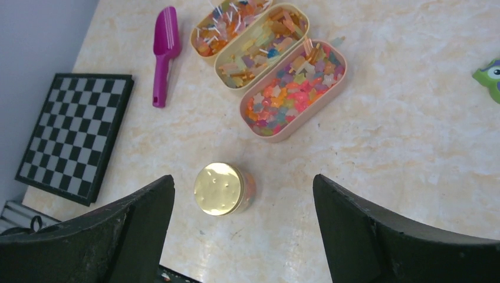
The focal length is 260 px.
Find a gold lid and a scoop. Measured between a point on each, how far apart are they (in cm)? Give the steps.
Gold lid: at (219, 182), depth: about 39.3 cm
Scoop: at (167, 41), depth: about 56.2 cm
Gap in the image plane: about 31.6 cm
Depth gap = 56.2 - 39.3 = 16.9 cm
Distance = sqrt(gap in the image plane^2 + depth gap^2) = sqrt(31.6^2 + 16.9^2) = 35.8 cm
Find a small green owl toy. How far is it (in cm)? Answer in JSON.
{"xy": [486, 76], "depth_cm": 34.5}
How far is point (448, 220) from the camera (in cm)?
33.3
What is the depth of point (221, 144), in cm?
49.1
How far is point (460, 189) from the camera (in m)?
0.337
